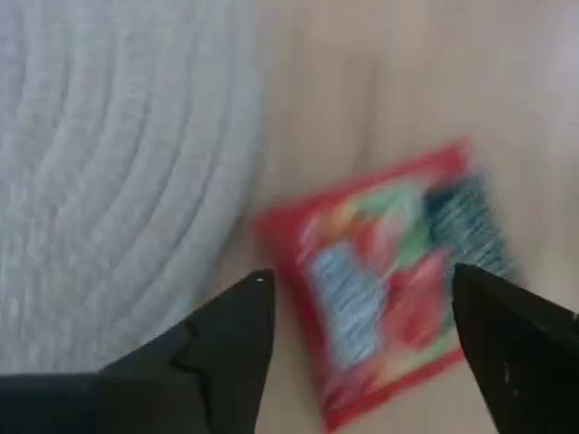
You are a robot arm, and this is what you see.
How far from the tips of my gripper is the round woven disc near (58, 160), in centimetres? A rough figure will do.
8 cm.
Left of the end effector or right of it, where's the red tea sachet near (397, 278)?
Right.
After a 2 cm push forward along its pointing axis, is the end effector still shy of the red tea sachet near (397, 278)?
No.
